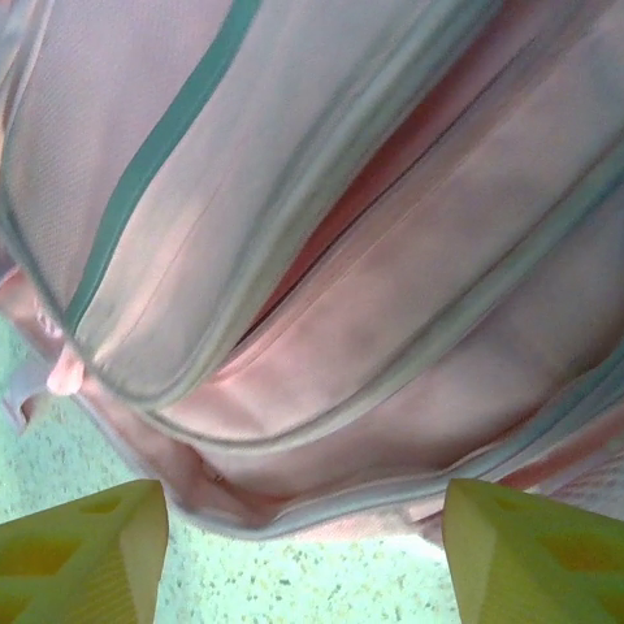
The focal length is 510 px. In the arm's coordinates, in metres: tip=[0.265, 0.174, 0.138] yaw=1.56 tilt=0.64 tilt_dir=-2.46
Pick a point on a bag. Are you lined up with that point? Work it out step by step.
Bag: pixel (354, 254)
Spot straight below the gripper: (395, 436)
Error right in the image ≈ -0.008 m
Error up in the image ≈ 0.052 m
Image right, in the arm's axes = (cos(yaw), sin(yaw)) = (cos(1.56), sin(1.56)) = (0.011, 1.000)
Image up, in the arm's axes = (-sin(yaw), cos(yaw)) = (-1.000, 0.011)
Move = error right × image right + error up × image up = -0.008 × (0.011, 1.000) + 0.052 × (-1.000, 0.011) = (-0.052, -0.007) m
Target = tip + move = (0.265, 0.174) + (-0.052, -0.007) = (0.213, 0.167) m
Distance to move = √((-0.052)² + (-0.007)²) = 0.052 m
Lined up (within 0.02 m)? 0.052 ≥ 0.02, so no
